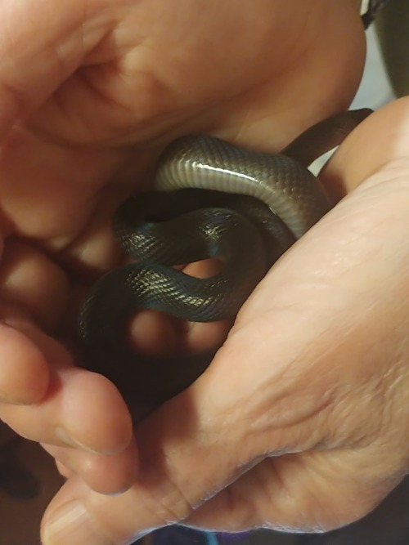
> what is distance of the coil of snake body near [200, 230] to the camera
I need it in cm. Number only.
20.3
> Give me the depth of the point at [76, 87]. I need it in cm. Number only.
18.7
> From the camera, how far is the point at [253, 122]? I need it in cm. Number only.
21.6
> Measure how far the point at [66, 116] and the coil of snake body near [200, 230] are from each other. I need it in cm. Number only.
3.7
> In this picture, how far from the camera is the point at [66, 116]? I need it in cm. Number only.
18.8
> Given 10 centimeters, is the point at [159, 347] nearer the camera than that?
no
